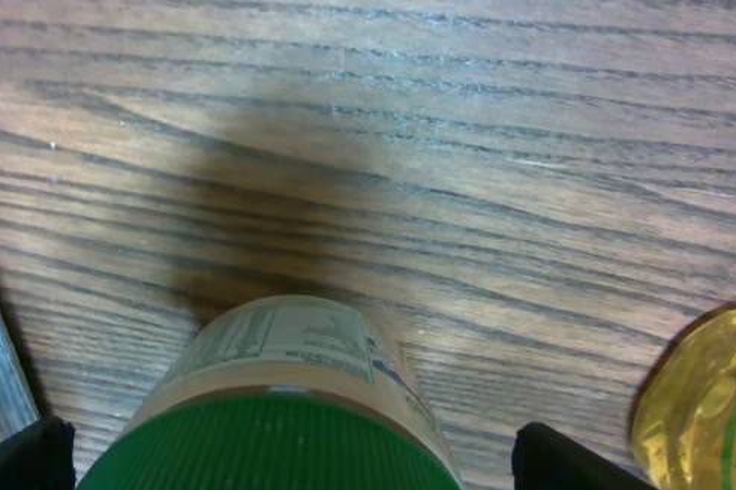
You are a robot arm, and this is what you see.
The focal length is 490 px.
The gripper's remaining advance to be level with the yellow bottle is 1.5 centimeters.
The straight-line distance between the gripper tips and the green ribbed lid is 4.1 centimeters.
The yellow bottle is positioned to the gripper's right.
